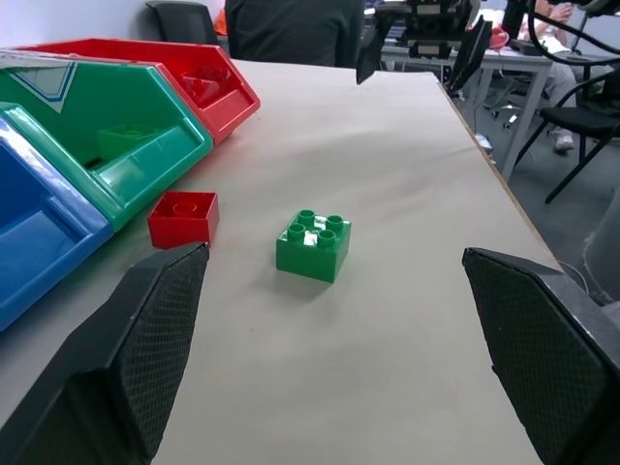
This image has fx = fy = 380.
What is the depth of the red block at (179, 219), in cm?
21.2
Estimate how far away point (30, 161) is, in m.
0.160
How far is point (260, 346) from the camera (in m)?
0.164
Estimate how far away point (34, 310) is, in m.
0.172
